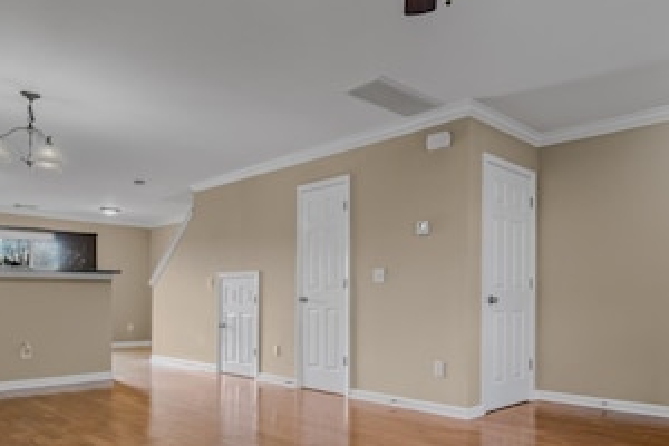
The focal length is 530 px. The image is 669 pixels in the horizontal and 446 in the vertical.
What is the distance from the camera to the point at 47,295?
6.05 m

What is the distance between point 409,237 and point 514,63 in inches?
65.8

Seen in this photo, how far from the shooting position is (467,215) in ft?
13.5

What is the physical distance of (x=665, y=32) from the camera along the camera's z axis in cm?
295

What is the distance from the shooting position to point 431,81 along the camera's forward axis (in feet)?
12.8

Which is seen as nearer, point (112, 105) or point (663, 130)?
point (663, 130)

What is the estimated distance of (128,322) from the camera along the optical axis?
36.2 ft

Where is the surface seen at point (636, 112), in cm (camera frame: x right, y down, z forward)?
(246, -88, 407)

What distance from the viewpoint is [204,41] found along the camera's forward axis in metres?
3.63

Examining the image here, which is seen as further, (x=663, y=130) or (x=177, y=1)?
(x=663, y=130)

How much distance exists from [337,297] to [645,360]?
2.84m

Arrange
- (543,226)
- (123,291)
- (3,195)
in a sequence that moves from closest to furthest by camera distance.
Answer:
(543,226)
(3,195)
(123,291)

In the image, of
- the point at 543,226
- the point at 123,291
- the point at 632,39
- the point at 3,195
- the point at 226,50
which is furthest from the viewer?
the point at 123,291

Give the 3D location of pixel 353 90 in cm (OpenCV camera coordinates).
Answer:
(21, -94, 416)

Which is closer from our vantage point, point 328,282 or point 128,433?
point 128,433

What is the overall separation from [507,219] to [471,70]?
1.36m

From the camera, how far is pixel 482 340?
159 inches

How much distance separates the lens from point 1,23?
3623 mm

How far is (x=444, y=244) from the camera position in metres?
4.25

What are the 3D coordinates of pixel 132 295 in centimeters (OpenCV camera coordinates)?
(-371, 153, 1119)

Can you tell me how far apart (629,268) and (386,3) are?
109 inches

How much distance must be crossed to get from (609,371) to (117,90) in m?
4.42

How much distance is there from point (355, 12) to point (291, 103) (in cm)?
151
